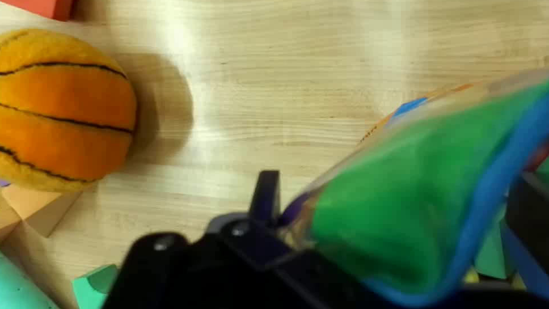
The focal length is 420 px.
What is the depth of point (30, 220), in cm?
38.7
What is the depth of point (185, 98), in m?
0.367
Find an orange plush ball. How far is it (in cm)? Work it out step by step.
Pixel: (47, 109)
Edge pixels: (32, 188), (62, 33)
Size in the image = √((62 − 32)² + (188 − 33)²) = 158 px
Physical size ≈ 12.2 cm
Distance from the camera = focal length × physical size ÷ size in the image = 420 × 12.2 ÷ 158 = 32.4 cm
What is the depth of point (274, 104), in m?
0.346
